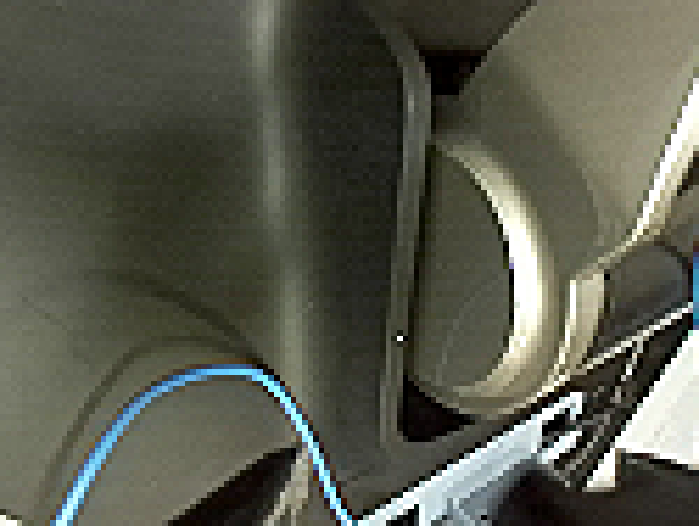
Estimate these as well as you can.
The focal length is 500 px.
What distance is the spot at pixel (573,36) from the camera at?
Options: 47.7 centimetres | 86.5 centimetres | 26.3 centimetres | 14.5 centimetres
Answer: 14.5 centimetres
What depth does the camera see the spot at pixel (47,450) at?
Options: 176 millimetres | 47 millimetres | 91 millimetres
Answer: 176 millimetres
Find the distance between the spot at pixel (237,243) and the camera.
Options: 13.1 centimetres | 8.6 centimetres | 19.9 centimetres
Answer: 19.9 centimetres
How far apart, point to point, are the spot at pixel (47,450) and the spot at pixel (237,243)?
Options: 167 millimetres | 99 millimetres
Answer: 99 millimetres
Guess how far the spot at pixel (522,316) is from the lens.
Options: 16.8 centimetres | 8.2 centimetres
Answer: 16.8 centimetres
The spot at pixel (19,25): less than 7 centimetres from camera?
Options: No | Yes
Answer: No
